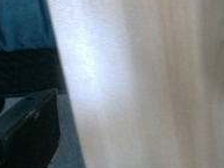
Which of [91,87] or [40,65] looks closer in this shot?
[91,87]

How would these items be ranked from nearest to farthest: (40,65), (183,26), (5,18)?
1. (183,26)
2. (5,18)
3. (40,65)

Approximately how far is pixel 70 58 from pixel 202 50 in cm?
10.1

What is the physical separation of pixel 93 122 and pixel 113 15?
0.279 ft

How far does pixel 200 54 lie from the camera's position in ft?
0.606

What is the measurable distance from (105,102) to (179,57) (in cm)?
6.8

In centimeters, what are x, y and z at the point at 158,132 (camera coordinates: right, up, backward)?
(3.8, -3.9, -20.0)

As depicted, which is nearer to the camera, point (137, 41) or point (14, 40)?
point (137, 41)

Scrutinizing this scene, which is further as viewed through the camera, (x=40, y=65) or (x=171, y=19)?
(x=40, y=65)

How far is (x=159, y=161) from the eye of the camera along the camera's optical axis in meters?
0.205

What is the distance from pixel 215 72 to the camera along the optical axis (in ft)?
0.609

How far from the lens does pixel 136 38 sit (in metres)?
0.190

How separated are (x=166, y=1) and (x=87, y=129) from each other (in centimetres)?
11.7

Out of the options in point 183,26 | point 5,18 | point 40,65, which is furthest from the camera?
point 40,65

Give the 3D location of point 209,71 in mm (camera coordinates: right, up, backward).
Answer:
(75, 10, -186)

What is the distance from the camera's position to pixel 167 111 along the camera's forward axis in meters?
0.196

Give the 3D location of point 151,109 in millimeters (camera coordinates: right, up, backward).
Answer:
(32, -20, -198)

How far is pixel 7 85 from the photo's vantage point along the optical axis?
370 mm

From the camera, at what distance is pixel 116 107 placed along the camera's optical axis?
20.1 centimetres

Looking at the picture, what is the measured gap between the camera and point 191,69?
0.616 feet

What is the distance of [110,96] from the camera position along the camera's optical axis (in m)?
0.201

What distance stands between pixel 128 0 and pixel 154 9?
0.068ft
